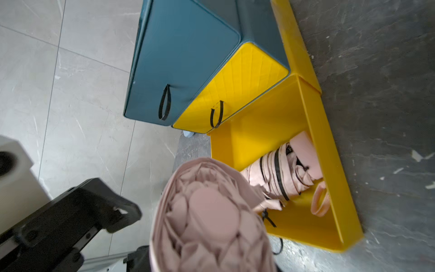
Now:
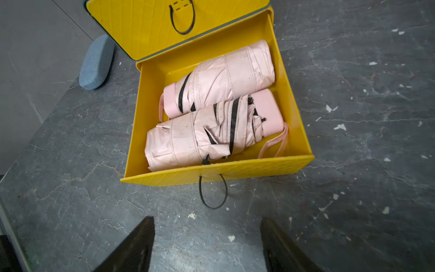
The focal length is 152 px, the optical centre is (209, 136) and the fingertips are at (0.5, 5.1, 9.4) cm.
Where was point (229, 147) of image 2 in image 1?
[279, 201]
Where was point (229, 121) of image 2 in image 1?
[275, 175]
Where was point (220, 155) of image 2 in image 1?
[274, 207]
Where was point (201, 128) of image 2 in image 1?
[255, 186]
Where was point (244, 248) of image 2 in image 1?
out of view
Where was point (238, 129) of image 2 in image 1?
[284, 183]
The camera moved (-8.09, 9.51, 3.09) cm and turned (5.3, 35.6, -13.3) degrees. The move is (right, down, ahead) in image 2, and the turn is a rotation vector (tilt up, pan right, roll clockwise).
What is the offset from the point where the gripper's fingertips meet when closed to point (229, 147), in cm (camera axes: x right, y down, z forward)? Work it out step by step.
Same point in image 1: (279, 201)
Lens distortion: small
With the camera's turn undone = (279, 201) rotated by (-5.3, -35.6, 13.3) degrees = (163, 218)
Shift in y = 218 - 147 = 71 px
Pixels from centre = 218 - 136 = 82 px
Depth = (focal length · move down - pixels from centre · move ahead) / shift = (152 · 9.51 - 82 · 3.09) / 71 = (1445.52 - 253.38) / 71 = 1192.14 / 71 = 16.8 cm
Right of the camera = (x - centre x) · depth / focal length = (229 - 209) · 16.8 / 152 = 2.2 cm
Down from the camera = (y - centre y) · depth / focal length = (147 - 136) · 16.8 / 152 = 1.2 cm
From the fingertips = (right, down, depth) - fingertips = (2.2, 1.2, 16.8) - (0.5, 5.1, 9.4) = (1.7, -3.9, 7.4) cm
Would the fingertips close on that exact spot? no
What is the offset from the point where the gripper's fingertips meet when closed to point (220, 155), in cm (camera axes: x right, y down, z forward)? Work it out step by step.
Same point in image 1: (274, 207)
Lens distortion: small
With the camera's turn undone = (274, 207) rotated by (-5.3, -35.6, 13.3) degrees = (157, 225)
Shift in y = 225 - 155 = 70 px
Pixels from centre = 225 - 136 = 89 px
Depth = (focal length · move down - pixels from centre · move ahead) / shift = (152 · 9.51 - 89 · 3.09) / 70 = (1445.52 - 275.01) / 70 = 1170.51 / 70 = 16.7 cm
Right of the camera = (x - centre x) · depth / focal length = (220 - 209) · 16.7 / 152 = 1.2 cm
Down from the camera = (y - centre y) · depth / focal length = (155 - 136) · 16.7 / 152 = 2.1 cm
From the fingertips = (right, down, depth) - fingertips = (1.2, 2.1, 16.7) - (0.5, 5.1, 9.4) = (0.7, -3.0, 7.3) cm
Would the fingertips close on that exact spot? no
